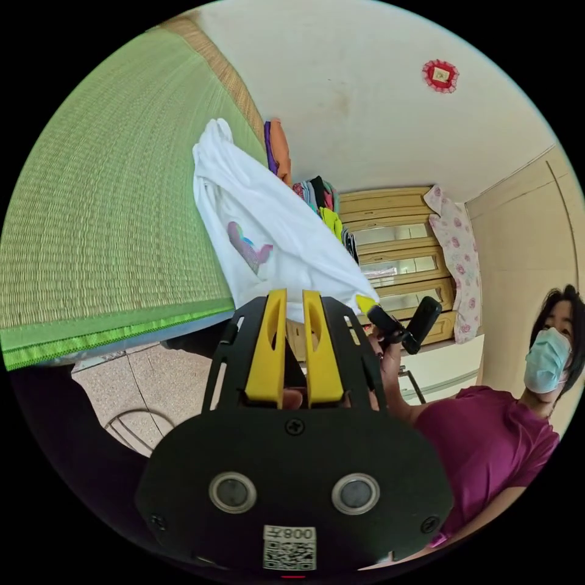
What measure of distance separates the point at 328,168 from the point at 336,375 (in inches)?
74.42

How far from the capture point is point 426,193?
1.57 m

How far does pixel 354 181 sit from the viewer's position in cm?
166.3

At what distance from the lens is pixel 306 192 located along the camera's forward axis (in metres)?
1.42

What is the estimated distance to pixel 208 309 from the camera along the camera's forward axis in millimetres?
296

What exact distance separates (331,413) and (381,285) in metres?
2.22

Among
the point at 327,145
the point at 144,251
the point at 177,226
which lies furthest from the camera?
the point at 327,145

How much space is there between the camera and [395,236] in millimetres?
1824

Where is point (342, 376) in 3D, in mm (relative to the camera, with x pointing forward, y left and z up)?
(67, -21, -34)

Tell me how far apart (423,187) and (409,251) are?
938 millimetres

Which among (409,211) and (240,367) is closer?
(240,367)

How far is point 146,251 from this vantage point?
17.1 cm

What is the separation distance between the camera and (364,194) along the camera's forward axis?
182.2 centimetres

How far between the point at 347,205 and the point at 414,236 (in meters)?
0.94

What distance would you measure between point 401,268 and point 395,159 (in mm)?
1259

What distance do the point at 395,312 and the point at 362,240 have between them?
1.01 m

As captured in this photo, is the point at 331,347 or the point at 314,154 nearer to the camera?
the point at 331,347

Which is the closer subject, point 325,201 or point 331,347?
point 331,347

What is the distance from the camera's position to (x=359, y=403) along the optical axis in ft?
0.19

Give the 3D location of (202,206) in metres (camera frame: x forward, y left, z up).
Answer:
(0.267, 0.172, 0.170)

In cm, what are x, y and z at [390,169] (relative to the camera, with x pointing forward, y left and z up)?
(136.8, -103.7, 138.6)

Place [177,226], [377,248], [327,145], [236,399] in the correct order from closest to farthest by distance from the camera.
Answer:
[236,399] → [177,226] → [327,145] → [377,248]

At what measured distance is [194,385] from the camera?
0.94 meters
